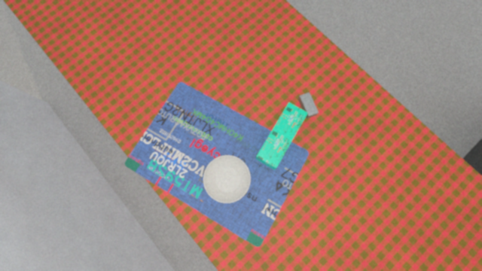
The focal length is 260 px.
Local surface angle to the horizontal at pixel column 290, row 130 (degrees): 0
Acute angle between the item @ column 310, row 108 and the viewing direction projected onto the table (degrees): 16
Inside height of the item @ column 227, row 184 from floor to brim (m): 0.03
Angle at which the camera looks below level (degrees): 77
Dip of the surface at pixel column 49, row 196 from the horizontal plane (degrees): 90
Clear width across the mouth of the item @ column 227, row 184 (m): 0.11
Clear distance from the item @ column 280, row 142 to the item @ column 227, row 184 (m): 0.03
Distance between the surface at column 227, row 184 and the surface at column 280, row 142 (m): 0.16
